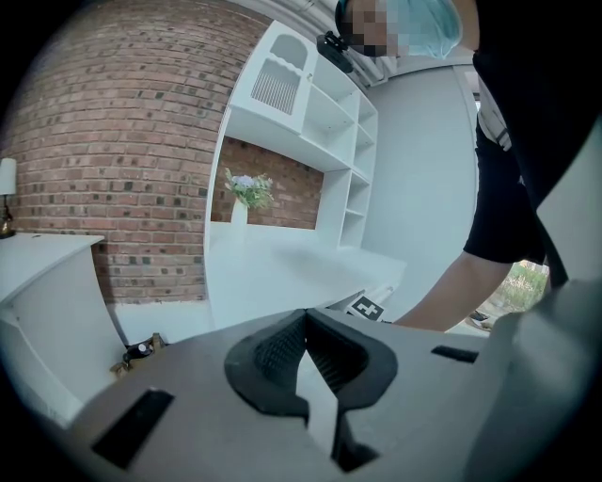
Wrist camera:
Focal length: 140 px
Need to know the nearer one: the spot at (x=183, y=204) or the spot at (x=266, y=309). the spot at (x=266, y=309)
Measure the spot at (x=266, y=309) to the spot at (x=300, y=271), straight line. 8 inches
How far does the spot at (x=287, y=175) lie from the point of view of this shot? 35 inches
Depth reading at the spot at (x=300, y=271)? 17 inches
What is the depth value of the spot at (x=400, y=265)? 29 inches
